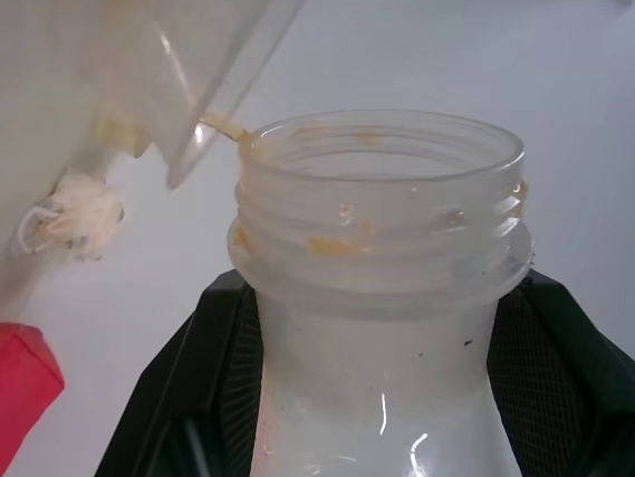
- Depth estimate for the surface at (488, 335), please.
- 3.3 in, roughly.
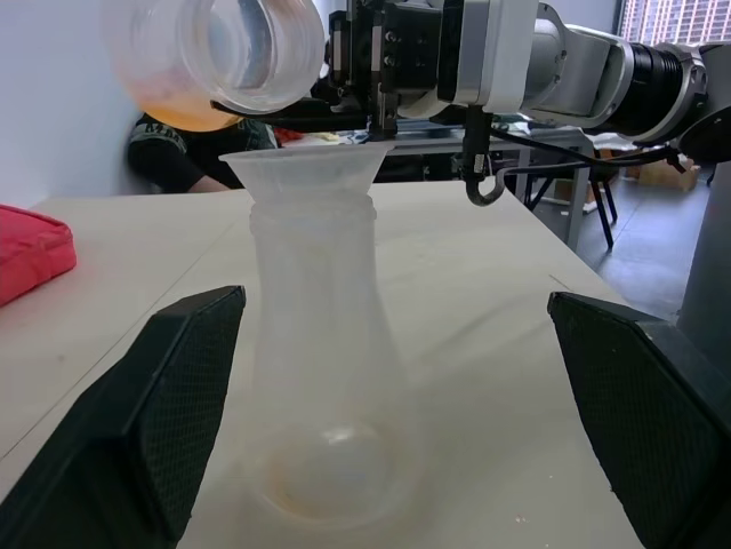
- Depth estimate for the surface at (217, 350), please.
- 3.3 in, roughly.
